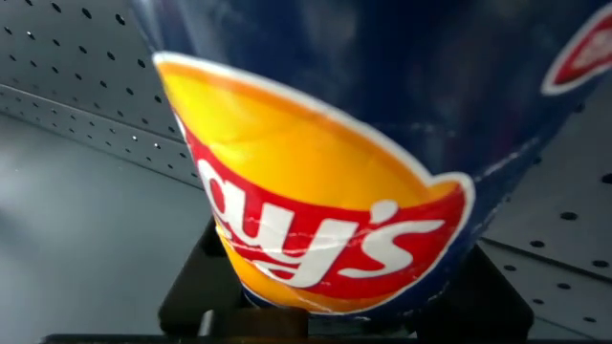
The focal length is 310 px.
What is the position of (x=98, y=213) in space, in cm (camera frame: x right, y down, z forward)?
(-19.7, 4.0, 29.5)

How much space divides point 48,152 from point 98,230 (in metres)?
0.136

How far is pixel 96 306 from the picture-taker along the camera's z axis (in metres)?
0.234

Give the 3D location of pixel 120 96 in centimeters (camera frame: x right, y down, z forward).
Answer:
(-14.0, -5.7, 23.5)

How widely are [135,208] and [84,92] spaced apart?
4.31 inches

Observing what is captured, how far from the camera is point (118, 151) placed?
0.302 m

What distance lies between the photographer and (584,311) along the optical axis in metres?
0.206

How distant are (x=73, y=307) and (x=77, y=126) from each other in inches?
6.57

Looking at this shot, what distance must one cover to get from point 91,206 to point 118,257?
74mm

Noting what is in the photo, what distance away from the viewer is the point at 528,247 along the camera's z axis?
188 mm

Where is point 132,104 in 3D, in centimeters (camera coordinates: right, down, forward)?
(-13.1, -5.1, 23.6)

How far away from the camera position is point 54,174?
32.7cm

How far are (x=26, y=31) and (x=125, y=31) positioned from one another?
106 mm

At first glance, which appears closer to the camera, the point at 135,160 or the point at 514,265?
the point at 514,265

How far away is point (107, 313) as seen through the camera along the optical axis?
9.02 inches

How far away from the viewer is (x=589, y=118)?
125 mm

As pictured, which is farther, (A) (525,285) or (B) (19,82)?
(B) (19,82)

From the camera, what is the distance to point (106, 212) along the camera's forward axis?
0.294 meters

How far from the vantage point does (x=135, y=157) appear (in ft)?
0.965

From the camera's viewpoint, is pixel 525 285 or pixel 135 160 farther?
pixel 135 160

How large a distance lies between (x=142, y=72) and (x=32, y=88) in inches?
6.44
